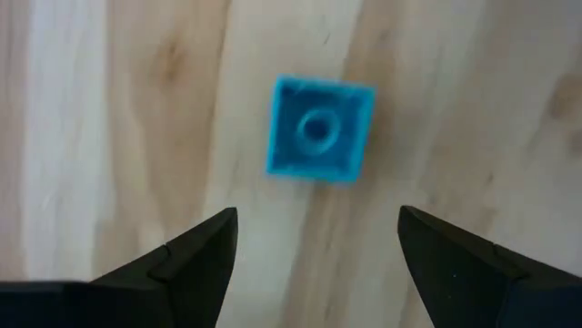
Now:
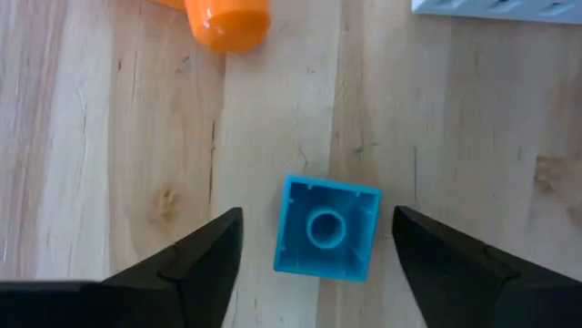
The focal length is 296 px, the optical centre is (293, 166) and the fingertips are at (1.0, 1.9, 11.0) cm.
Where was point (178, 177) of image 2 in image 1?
[187, 31]
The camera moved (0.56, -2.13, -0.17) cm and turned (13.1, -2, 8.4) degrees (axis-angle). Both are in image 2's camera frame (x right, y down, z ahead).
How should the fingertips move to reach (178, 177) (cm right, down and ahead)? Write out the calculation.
In image 1: (187, 31)
Lens distortion: small
Corrected for the turn = (187, 31) rotated by (-13.1, 2, -8.4) degrees = (193, 122)
Parallax in y = 122 - 177 = -55 px
Pixels from centre = 122 - 166 = -44 px
Depth = (focal length * move down - pixels from centre * move ahead) / parallax = (296 * (-2.13) - (-44) * (-0.17)) / (-55) = (-630.48 - 7.48) / (-55) = -637.96 / (-55) = 11.6 cm
Right of the camera = (x - centre x) * depth / focal length = (178 - 293) * 11.6 / 296 = -4.5 cm
Down from the camera = (y - centre y) * depth / focal length = (177 - 166) * 11.6 / 296 = 0.4 cm
From the fingertips = (right, down, depth) - fingertips = (-4.5, 0.4, 11.6) - (1.0, 1.9, 11.0) = (-5.5, -1.5, 0.6) cm
Would the fingertips close on that exact spot? no
